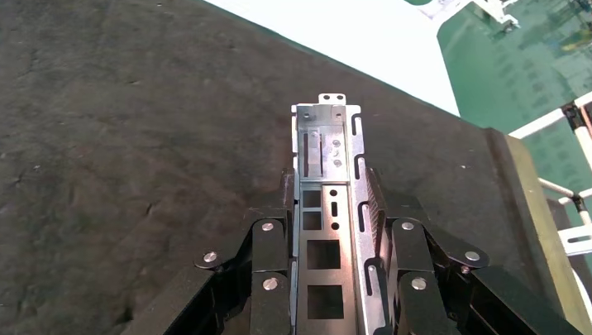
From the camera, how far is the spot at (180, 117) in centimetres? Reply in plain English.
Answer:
The depth is 17.6 centimeters.
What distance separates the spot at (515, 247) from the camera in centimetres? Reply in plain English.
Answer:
That's 27.6 centimeters.
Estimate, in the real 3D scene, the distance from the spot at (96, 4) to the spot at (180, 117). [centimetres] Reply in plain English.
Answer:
Just about 6.6 centimeters.
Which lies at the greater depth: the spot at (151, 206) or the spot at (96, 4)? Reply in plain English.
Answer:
The spot at (96, 4) is the more distant one.
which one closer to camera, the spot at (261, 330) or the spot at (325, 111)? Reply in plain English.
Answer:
The spot at (261, 330) is the nearer one.
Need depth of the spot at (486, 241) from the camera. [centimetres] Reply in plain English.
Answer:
Roughly 26.0 centimeters.
